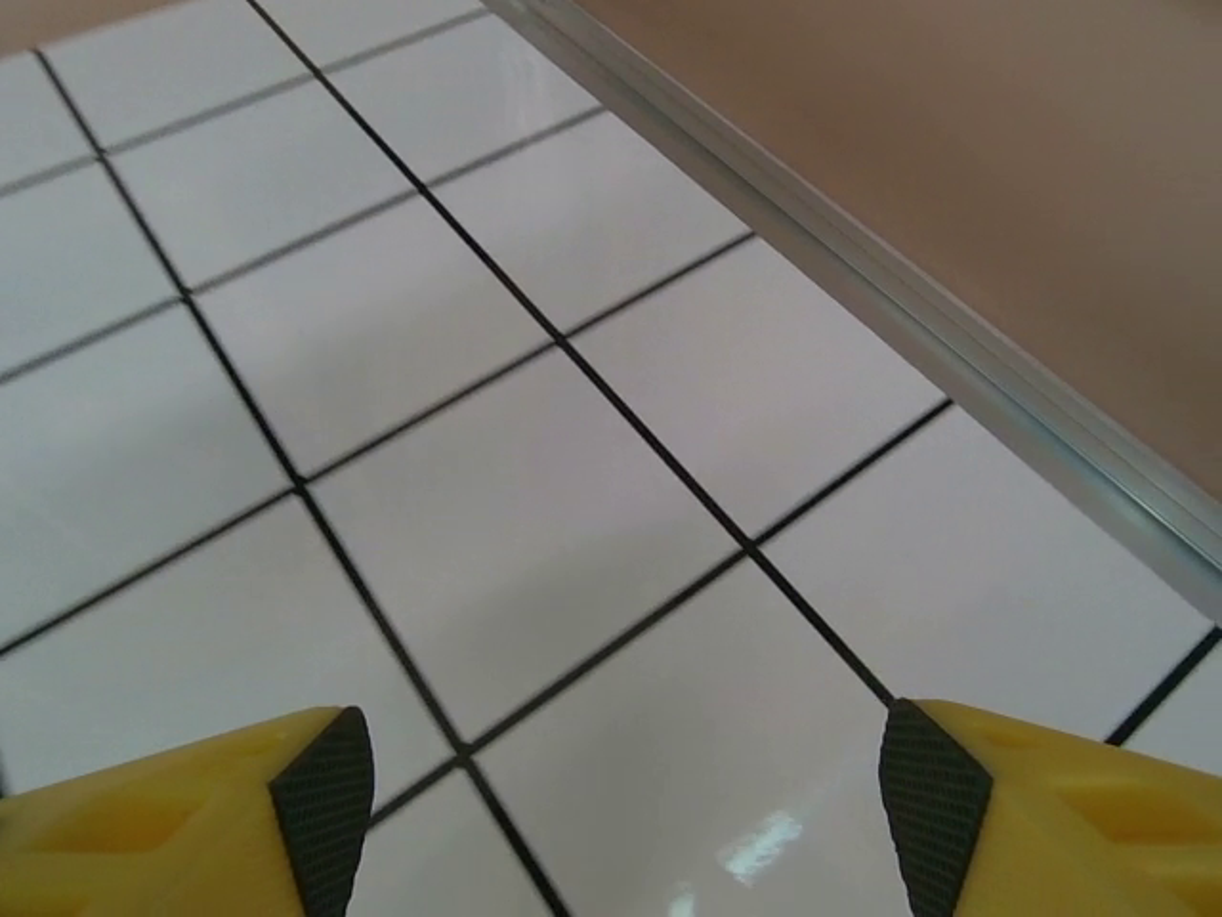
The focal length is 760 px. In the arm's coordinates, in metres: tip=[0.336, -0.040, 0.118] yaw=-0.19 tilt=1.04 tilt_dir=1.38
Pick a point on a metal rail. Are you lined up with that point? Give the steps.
Metal rail: pixel (898, 308)
Going straight down, the gripper lands at: (630, 851)
Offset right in the picture ≈ 0.104 m
Offset up in the picture ≈ 0.180 m
Picture right, in the arm's axes = (cos(yaw), sin(yaw)) = (cos(-0.19), sin(-0.19)) = (0.982, -0.189)
Picture up, in the arm's axes = (-sin(yaw), cos(yaw)) = (0.189, 0.982)
Move = offset right × picture right + offset up × picture up = 0.104 × (0.982, -0.189) + 0.180 × (0.189, 0.982) = (0.136, 0.157) m
Goal = tip + move = (0.336, -0.040) + (0.136, 0.157) = (0.472, 0.117) m
Distance to move = √(0.136² + 0.157²) = 0.208 m
Lined up (within 0.02 m)? 0.208 ≥ 0.02, so no
